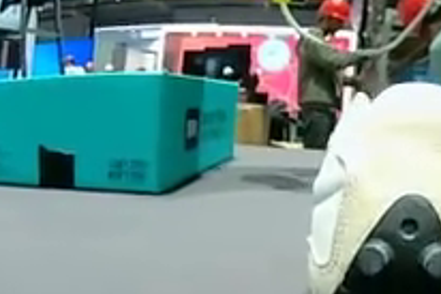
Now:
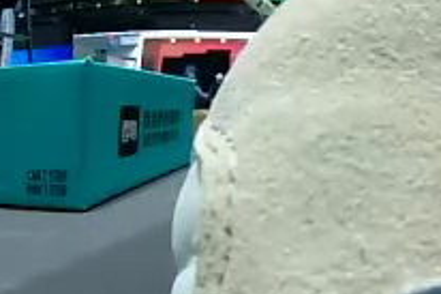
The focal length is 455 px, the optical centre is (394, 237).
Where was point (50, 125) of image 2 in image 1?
[130, 124]
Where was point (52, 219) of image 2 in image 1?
[134, 200]
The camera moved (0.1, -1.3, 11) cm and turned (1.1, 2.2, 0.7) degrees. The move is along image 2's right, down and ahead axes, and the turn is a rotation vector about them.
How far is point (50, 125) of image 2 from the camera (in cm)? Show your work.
Same point in image 1: (130, 124)
Lens distortion: too large to triangulate
Depth ≈ 31.9 cm
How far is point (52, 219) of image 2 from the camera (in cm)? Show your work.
Same point in image 1: (134, 200)
Lens distortion: too large to triangulate
Depth ≈ 31.7 cm
